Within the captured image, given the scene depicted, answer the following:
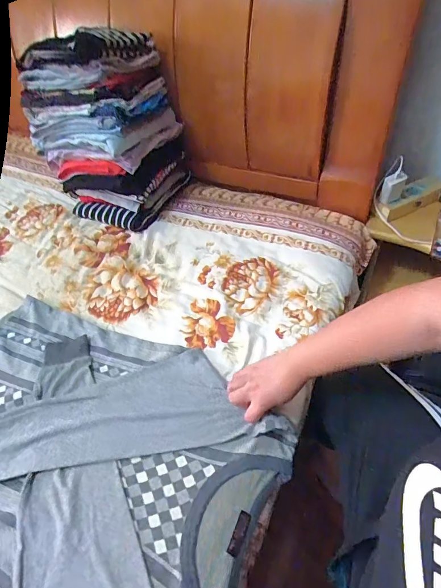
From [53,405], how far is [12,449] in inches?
3.17

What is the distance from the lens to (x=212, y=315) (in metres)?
0.70

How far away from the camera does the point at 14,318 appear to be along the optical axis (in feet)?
2.43

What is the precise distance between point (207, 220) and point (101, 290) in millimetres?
285

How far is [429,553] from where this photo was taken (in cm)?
22.4

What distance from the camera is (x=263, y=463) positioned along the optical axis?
1.760ft

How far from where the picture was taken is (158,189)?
894 millimetres

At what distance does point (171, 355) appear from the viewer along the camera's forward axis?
64.8 centimetres

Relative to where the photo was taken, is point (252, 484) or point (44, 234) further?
point (44, 234)

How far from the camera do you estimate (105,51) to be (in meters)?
0.69

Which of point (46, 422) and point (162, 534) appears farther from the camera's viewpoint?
point (46, 422)

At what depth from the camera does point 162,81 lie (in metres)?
0.81

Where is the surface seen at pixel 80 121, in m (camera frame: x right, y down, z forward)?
(-0.280, -0.343, 0.737)

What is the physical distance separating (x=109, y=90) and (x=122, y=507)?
0.71 metres

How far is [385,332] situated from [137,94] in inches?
26.32

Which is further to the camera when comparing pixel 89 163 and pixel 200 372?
pixel 89 163

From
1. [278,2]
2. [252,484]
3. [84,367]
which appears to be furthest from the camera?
[278,2]

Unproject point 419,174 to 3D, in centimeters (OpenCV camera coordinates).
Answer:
(54.8, -32.9, 101.6)

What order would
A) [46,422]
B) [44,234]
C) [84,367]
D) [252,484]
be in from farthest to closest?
[44,234] → [84,367] → [46,422] → [252,484]

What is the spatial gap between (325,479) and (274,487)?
0.40 metres

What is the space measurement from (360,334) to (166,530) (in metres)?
0.35

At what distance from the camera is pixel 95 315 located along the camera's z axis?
749mm

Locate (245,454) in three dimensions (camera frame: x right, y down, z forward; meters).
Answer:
(0.037, 0.232, 0.535)
